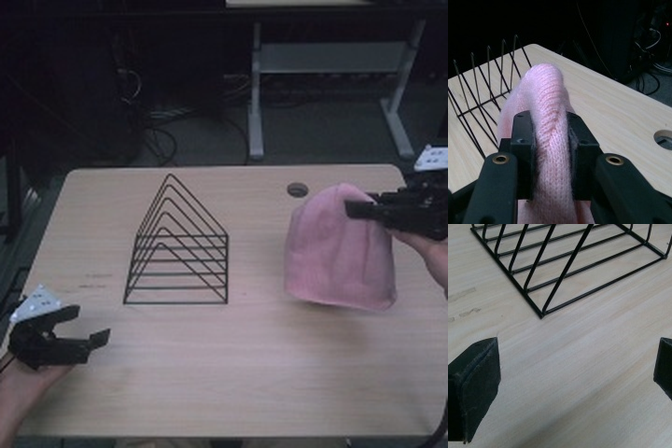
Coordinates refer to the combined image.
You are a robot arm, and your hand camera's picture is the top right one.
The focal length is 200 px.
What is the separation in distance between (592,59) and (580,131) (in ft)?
5.455

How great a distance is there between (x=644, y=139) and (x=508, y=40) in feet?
4.044

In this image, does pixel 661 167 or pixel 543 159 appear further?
pixel 661 167

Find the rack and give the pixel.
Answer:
(487, 89)

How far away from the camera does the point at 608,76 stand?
5.465ft

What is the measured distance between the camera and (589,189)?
0.080m

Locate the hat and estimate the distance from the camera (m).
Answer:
[547,106], 0.090 m

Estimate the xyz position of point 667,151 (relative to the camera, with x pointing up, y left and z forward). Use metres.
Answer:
(-0.070, -0.187, 0.394)

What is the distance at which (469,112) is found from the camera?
0.480 meters

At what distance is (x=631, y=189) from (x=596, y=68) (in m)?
1.702

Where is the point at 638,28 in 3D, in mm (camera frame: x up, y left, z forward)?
(576, -532, 1501)

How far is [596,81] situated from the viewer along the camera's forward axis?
556 mm

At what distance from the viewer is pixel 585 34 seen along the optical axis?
1.582 m

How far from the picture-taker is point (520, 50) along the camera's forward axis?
0.716 metres

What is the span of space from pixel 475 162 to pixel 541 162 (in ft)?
1.117

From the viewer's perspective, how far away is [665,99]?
61.19 inches

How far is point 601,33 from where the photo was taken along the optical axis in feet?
4.914

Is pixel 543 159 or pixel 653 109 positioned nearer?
pixel 543 159

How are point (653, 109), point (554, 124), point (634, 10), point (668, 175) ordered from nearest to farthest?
point (554, 124) < point (668, 175) < point (653, 109) < point (634, 10)
